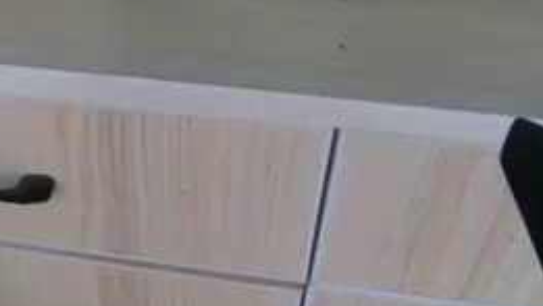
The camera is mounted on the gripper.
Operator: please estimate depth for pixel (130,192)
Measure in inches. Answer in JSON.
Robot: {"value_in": 16.1}
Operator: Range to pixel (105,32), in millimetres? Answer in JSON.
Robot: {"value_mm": 389}
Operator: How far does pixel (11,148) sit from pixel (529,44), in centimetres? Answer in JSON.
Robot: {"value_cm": 30.2}
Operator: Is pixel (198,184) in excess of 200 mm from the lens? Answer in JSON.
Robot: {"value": true}
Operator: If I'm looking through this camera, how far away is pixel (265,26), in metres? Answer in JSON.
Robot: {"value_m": 0.402}
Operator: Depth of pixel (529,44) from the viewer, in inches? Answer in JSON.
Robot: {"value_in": 16.0}
